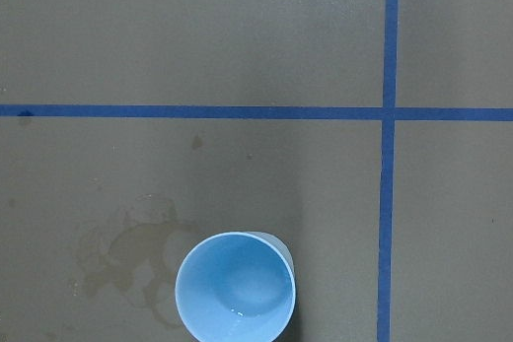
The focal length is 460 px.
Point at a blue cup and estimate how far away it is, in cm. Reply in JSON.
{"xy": [235, 286], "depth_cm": 36.3}
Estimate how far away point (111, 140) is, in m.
0.38
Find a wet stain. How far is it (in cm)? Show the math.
Position in the image: (123, 250)
Endpoints: (127, 300), (144, 195)
Apparent size = √((144 − 127)² + (300 − 195)²) = 106 px
True size ≈ 8.9 cm
Depth = focal length × true size ÷ apparent size = 460 × 8.9 ÷ 106 = 38.6 cm
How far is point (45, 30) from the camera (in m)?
0.38
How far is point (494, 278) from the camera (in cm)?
35.8
